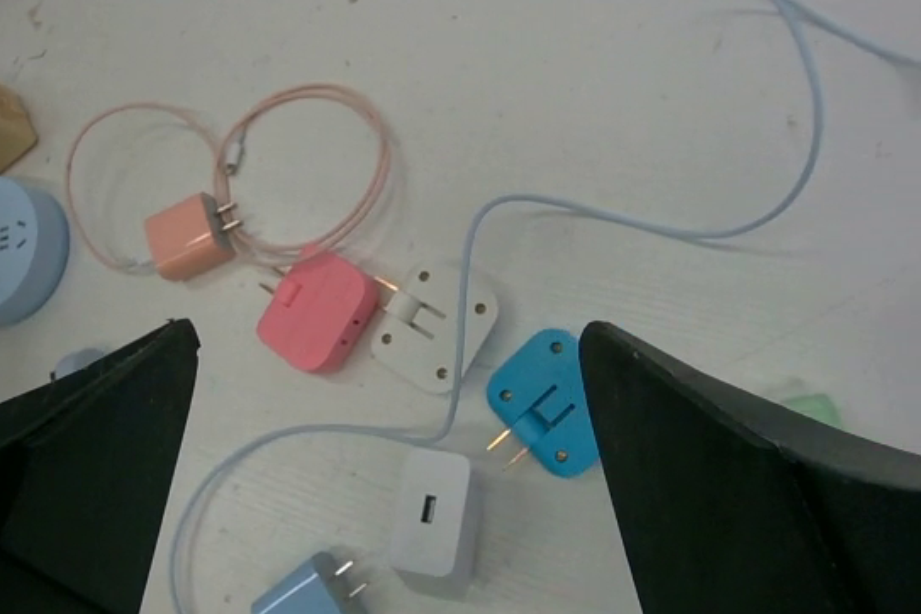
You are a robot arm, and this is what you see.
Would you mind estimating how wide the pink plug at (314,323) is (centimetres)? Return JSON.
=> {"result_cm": 5.7}
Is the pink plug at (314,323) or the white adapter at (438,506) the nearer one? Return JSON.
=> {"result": "white adapter"}
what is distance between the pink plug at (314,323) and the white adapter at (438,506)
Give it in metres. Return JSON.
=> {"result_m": 0.125}
